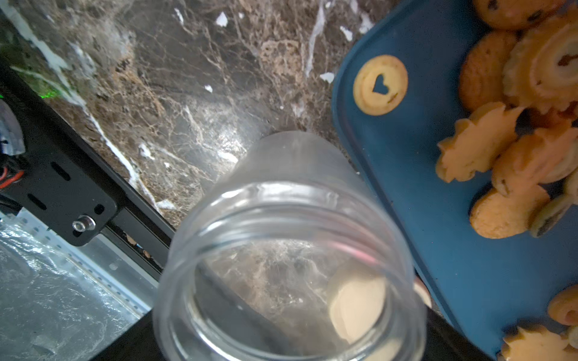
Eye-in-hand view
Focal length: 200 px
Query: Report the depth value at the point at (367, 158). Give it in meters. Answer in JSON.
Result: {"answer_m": 0.134}
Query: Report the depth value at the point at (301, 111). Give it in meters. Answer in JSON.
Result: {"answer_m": 0.129}
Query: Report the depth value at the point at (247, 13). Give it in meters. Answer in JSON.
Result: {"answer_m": 0.112}
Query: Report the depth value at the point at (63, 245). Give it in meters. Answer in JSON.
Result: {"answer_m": 0.183}
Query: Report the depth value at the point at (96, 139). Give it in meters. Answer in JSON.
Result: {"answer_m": 0.147}
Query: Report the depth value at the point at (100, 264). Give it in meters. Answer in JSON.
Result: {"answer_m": 0.189}
